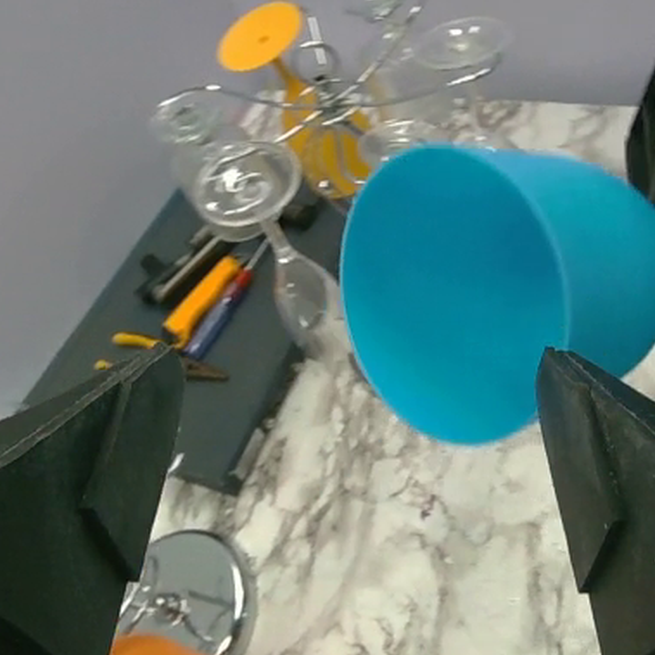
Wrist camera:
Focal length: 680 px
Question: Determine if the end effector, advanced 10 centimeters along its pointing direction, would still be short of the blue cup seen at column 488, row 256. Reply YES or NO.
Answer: NO

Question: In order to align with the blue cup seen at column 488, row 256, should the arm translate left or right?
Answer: Right

